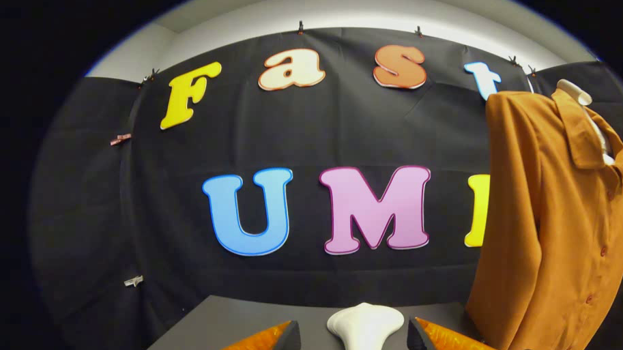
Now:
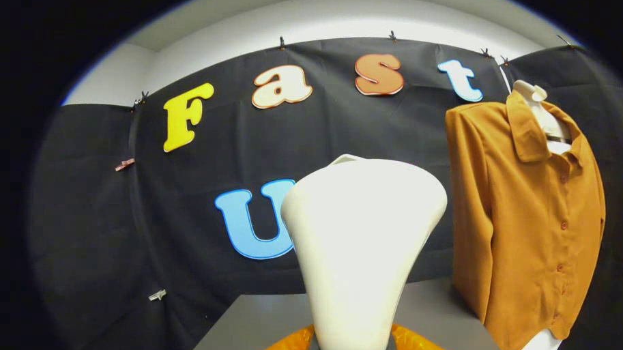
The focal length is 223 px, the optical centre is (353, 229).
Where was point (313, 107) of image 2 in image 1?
[324, 94]
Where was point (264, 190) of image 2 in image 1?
[257, 178]
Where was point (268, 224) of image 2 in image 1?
[257, 216]
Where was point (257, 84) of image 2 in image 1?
[267, 65]
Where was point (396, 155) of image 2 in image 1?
[409, 154]
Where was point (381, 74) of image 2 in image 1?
[402, 66]
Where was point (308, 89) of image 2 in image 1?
[320, 74]
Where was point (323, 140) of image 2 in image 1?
[329, 129]
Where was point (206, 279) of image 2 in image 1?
[184, 271]
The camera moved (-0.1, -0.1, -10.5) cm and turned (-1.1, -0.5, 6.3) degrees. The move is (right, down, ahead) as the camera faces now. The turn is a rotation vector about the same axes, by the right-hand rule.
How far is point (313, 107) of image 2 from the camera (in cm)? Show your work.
Same point in image 1: (324, 94)
Lens distortion: too large to triangulate
Depth ≈ 71.4 cm
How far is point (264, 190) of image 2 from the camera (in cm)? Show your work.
Same point in image 1: (257, 178)
Lens distortion: too large to triangulate
Depth ≈ 77.7 cm
